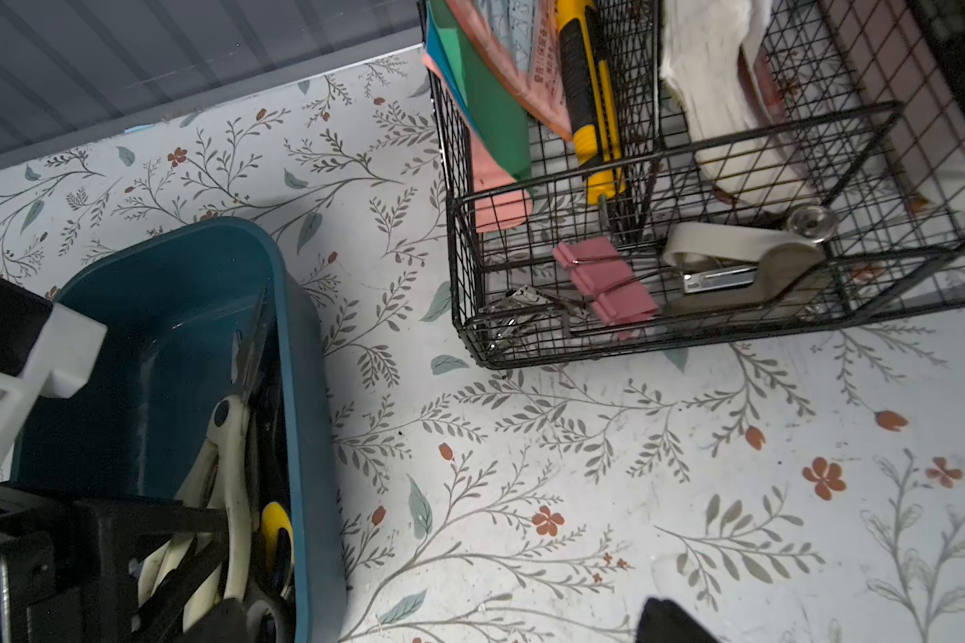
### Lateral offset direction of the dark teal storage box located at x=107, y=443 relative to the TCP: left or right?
For the dark teal storage box, it's left.

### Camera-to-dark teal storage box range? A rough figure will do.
28 centimetres, roughly.

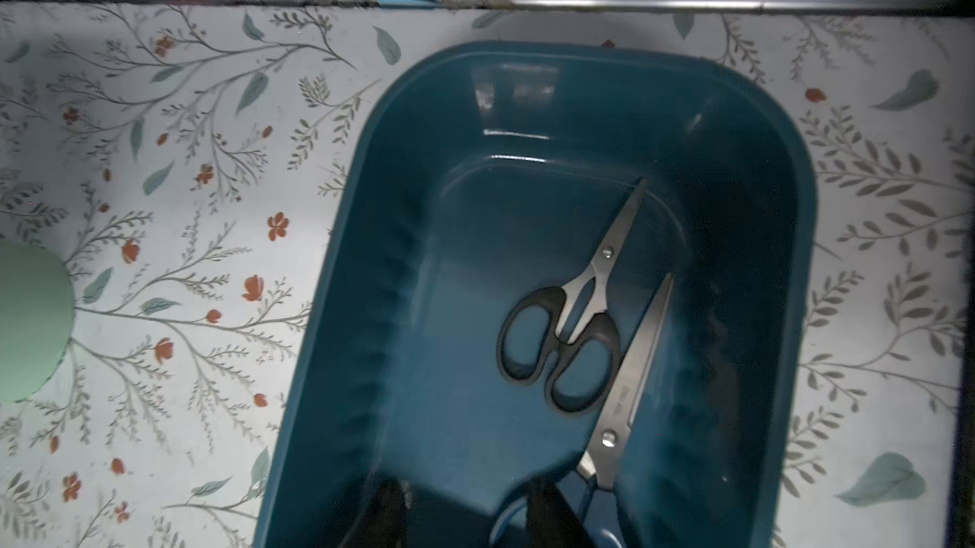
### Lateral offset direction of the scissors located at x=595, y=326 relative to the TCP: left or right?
For the scissors located at x=595, y=326, it's right.

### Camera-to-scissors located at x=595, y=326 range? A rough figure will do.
18 centimetres, roughly.

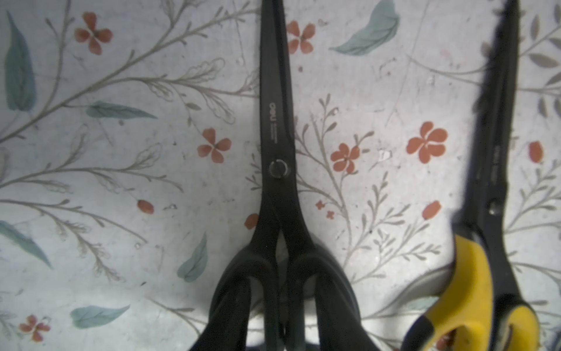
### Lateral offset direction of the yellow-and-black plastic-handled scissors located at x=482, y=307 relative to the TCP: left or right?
For the yellow-and-black plastic-handled scissors located at x=482, y=307, it's right.

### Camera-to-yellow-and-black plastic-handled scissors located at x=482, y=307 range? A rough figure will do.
8 centimetres, roughly.

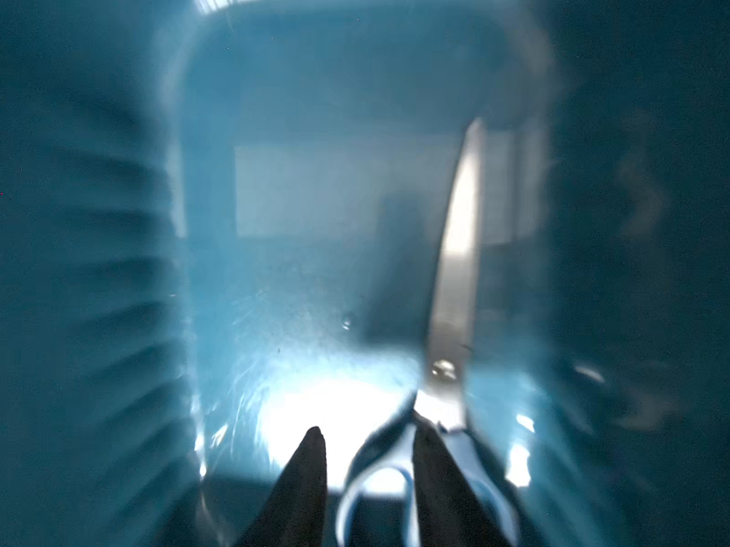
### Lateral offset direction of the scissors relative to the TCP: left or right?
For the scissors, it's right.

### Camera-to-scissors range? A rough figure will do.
12 centimetres, roughly.

